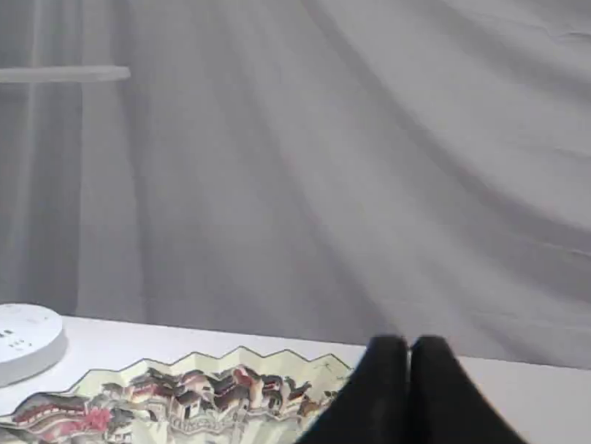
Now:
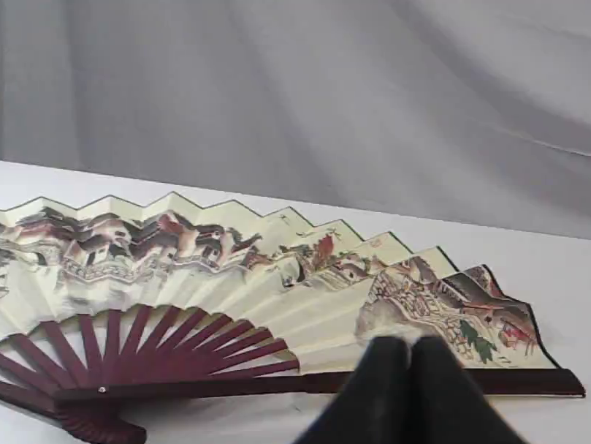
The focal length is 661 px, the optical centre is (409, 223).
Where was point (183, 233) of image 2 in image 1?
[252, 384]
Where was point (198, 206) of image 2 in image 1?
[260, 356]
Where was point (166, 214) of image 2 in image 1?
[238, 369]
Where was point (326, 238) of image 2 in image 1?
hidden
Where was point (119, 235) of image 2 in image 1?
[205, 389]
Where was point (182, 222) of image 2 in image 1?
[251, 374]
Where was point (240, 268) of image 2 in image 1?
[297, 417]
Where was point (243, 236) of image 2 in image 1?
[296, 384]
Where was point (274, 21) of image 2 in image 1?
[310, 153]
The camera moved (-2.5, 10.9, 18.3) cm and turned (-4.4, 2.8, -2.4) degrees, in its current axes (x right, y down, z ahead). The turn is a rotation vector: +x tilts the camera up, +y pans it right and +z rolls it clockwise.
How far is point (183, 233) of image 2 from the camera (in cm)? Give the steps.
Match in image 1: (252, 384)
Lens distortion: small
Without the rotation = (252, 384) rotated by (4.4, -2.8, 2.4) degrees = (215, 326)
Disparity in y = 326 − 233 = 93 px
Pixels from centre = 326 − 223 = 103 px
Depth = (focal length × move down − pixels from centre × move ahead) ÷ disparity = (661 × 10.9 − 103 × 18.3) ÷ 93 = (7204.9 − 1884.9) ÷ 93 = 5320 ÷ 93 = 57.2 cm
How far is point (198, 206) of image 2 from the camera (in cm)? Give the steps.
Match in image 1: (260, 356)
Lens distortion: small
Without the rotation = (260, 356) rotated by (4.4, -2.8, 2.4) degrees = (223, 298)
Disparity in y = 298 − 206 = 92 px
Pixels from centre = 298 − 223 = 75 px
Depth = (focal length × move down − pixels from centre × move ahead) ÷ disparity = (661 × 10.9 − 75 × 18.3) ÷ 92 = (7204.9 − 1372.5) ÷ 92 = 5832.4 ÷ 92 = 63.4 cm
